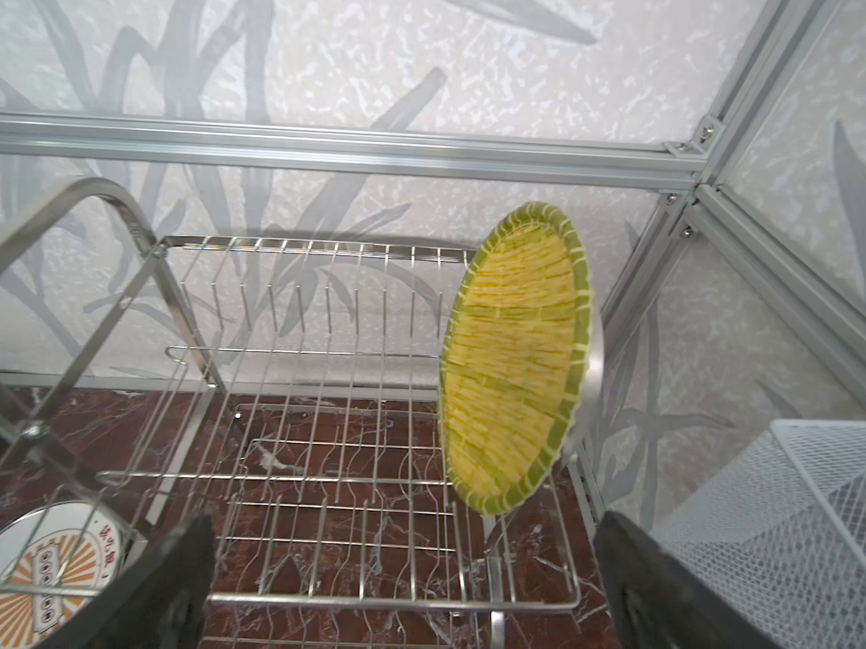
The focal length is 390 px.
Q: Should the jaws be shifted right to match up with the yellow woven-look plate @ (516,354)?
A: Yes
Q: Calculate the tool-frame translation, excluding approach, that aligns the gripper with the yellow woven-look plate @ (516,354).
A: Right: 7.1 cm and down: 4.8 cm
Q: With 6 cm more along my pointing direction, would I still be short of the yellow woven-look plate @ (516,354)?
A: Yes
